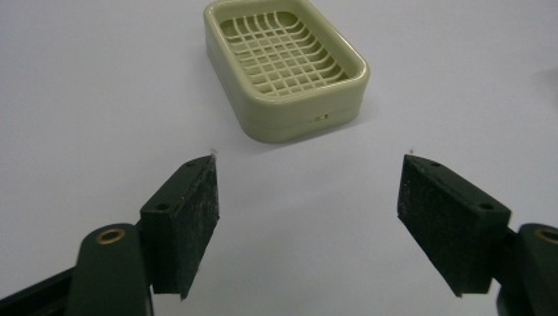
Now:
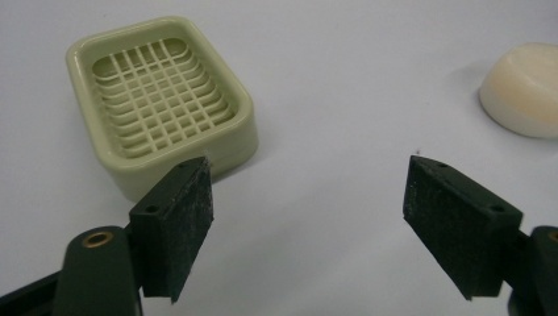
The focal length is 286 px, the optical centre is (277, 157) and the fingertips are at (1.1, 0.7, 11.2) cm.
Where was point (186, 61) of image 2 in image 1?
[297, 31]
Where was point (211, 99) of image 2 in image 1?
[323, 64]
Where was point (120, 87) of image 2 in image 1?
[243, 45]
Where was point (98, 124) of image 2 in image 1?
[239, 66]
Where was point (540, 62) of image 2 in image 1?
out of view
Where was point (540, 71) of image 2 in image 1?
out of view
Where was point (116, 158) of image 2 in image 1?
[254, 91]
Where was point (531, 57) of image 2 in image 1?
out of view
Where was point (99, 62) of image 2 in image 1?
[224, 23]
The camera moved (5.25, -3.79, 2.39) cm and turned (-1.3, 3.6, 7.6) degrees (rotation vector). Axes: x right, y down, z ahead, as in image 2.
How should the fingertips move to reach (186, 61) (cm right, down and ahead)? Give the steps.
Match in image 1: (297, 31)
Lens distortion: small
Corrected for the turn = (297, 31) rotated by (1.3, -3.6, -7.6) degrees = (262, 23)
Shift in x = 262 - 186 = 76 px
Pixels from centre = 262 - 277 = -15 px
Depth = (focal length * move right - pixels from centre * move ahead) / shift = (286 * 5.25 - (-15) * 2.39) / 76 = (1501.5 - (-35.85)) / 76 = 1537.35 / 76 = 20.2 cm
Right of the camera = (x - centre x) * depth / focal length = (186 - 277) * 20.2 / 286 = -6.4 cm
Down from the camera = (y - centre y) * depth / focal length = (61 - 157) * 20.2 / 286 = -6.8 cm
Offset = (right, down, depth) - fingertips = (-6.4, -6.8, 20.2) - (1.1, 0.7, 11.2) = (-7.5, -7.5, 9.0) cm
Between the fingers? no
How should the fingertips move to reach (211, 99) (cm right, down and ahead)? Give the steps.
Match in image 1: (323, 64)
Lens distortion: small
Corrected for the turn = (323, 64) rotated by (1.3, -3.6, -7.6) degrees = (292, 53)
Shift in x = 292 - 211 = 81 px
Pixels from centre = 292 - 277 = 15 px
Depth = (focal length * move right - pixels from centre * move ahead) / shift = (286 * 5.25 - 15 * 2.39) / 81 = (1501.5 - 35.85) / 81 = 1465.65 / 81 = 18.1 cm
Right of the camera = (x - centre x) * depth / focal length = (211 - 277) * 18.1 / 286 = -4.2 cm
Down from the camera = (y - centre y) * depth / focal length = (99 - 157) * 18.1 / 286 = -3.7 cm
Offset = (right, down, depth) - fingertips = (-4.2, -3.7, 18.1) - (1.1, 0.7, 11.2) = (-5.3, -4.4, 6.9) cm
Between the fingers? no
